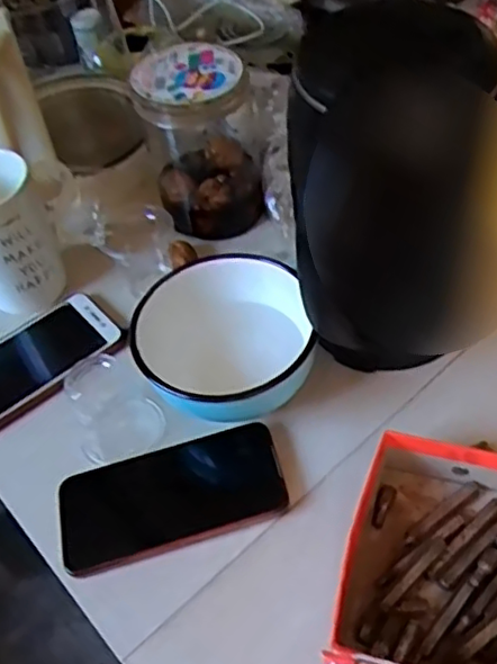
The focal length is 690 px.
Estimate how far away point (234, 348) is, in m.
0.50
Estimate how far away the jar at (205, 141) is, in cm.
63.3
